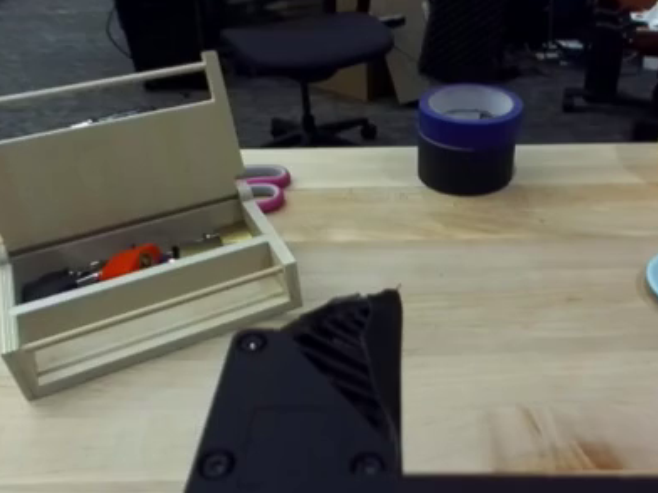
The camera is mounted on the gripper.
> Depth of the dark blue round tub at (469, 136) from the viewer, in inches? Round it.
21 in.
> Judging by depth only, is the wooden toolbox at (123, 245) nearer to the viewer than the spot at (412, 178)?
Yes.
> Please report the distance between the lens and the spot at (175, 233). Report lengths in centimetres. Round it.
50 cm.
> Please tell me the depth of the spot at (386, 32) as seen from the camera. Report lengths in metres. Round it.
2.06 m.
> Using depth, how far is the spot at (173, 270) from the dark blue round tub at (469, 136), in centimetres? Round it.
27 cm.
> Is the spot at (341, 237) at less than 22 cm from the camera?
No.
